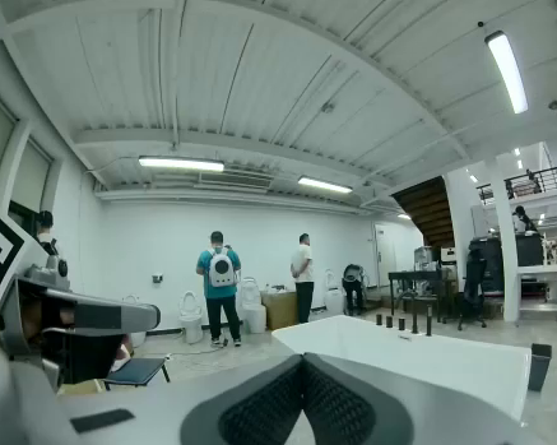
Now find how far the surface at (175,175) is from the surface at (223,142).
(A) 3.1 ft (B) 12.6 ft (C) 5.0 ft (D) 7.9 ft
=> C
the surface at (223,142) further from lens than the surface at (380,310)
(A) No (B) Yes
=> A
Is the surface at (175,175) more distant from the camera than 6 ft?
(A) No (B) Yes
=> B
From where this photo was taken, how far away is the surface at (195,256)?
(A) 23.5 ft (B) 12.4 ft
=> B
